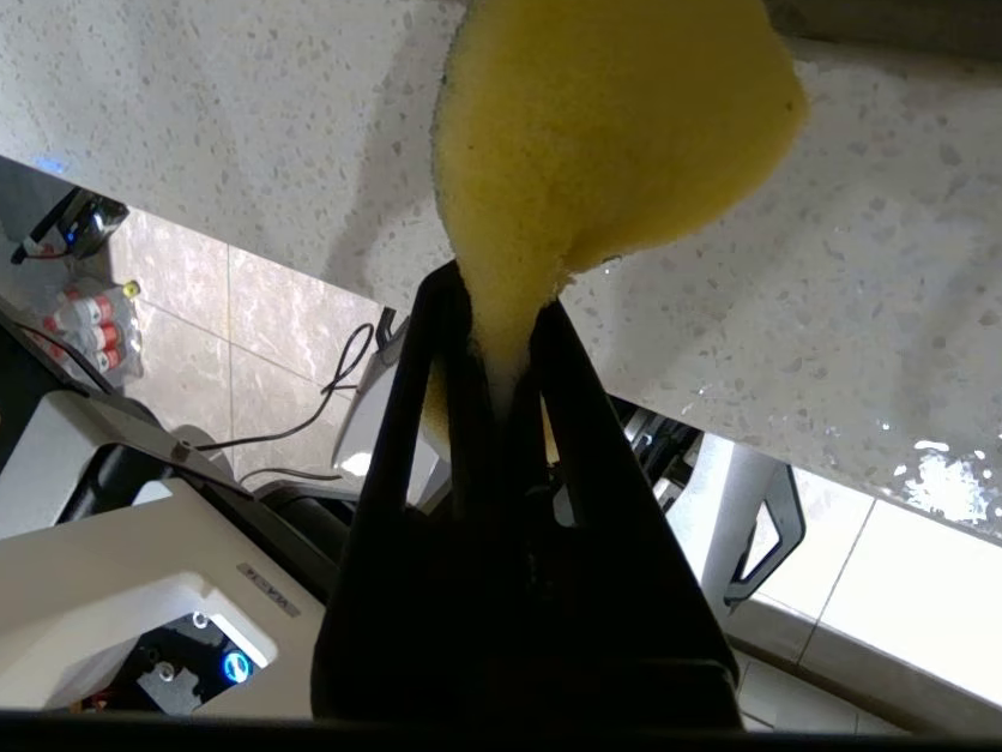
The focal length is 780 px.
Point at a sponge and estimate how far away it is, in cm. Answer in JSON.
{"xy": [625, 108], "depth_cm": 10.0}
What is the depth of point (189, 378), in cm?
185.9
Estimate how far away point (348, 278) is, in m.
0.271
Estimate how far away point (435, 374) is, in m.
0.104
